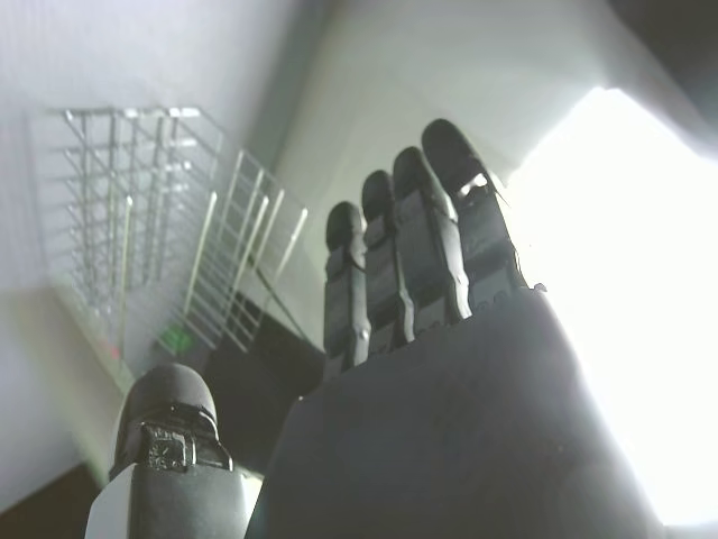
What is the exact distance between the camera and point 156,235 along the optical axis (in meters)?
0.40

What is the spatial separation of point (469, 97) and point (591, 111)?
119mm

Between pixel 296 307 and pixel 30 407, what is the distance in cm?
35.2

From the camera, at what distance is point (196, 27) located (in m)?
0.29

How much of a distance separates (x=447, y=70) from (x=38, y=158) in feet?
1.21

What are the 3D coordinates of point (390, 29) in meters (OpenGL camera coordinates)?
(0.012, 0.267, -0.389)

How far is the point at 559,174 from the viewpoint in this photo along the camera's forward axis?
37.7 centimetres

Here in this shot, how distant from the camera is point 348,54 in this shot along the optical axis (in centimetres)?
41.3

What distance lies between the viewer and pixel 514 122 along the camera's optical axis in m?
0.38

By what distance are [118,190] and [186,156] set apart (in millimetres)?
69

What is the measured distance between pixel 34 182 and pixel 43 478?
1.991 ft

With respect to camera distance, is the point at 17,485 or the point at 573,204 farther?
the point at 17,485

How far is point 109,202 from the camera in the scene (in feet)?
1.08

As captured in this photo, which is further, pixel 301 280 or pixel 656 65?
pixel 301 280

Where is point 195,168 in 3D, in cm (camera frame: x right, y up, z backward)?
(-19.2, 11.5, -37.9)

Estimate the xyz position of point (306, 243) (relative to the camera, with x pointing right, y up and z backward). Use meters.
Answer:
(-0.107, 0.053, -0.535)

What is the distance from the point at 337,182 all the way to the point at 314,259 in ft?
0.40

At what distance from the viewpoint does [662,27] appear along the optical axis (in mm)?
312

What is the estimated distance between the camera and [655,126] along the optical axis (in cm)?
33.3

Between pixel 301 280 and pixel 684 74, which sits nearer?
pixel 684 74

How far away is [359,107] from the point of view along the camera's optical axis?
43.1cm

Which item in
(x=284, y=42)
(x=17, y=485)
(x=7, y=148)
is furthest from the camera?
(x=17, y=485)

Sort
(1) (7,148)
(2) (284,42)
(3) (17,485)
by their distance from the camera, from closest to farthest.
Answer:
(1) (7,148) < (2) (284,42) < (3) (17,485)
